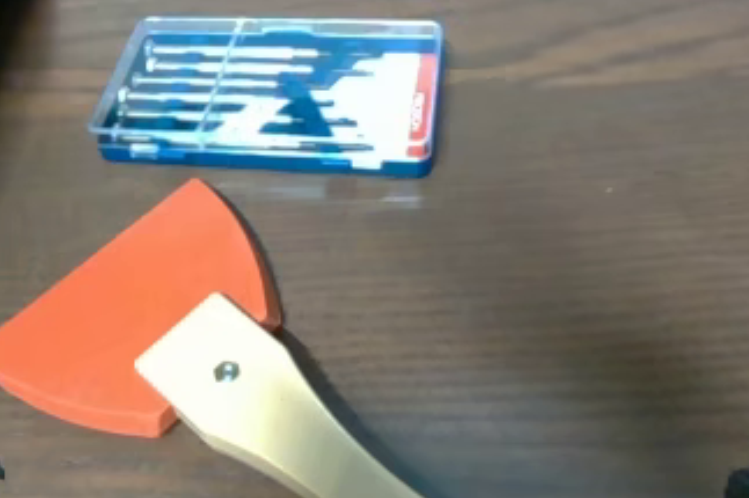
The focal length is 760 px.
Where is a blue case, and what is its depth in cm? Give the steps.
Position in the image: (297, 96)
Edge pixels: (110, 82), (434, 100)
Size in the image = √((434 - 110)² + (100 - 82)²) = 324 px
True size ≈ 13.1 cm
Depth = focal length · true size / size in the image = 760 · 13.1 / 324 = 30.7 cm
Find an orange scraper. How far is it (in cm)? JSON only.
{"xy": [142, 341], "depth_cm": 23.4}
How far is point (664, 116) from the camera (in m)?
0.285
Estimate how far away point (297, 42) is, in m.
0.312
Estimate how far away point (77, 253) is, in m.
0.270
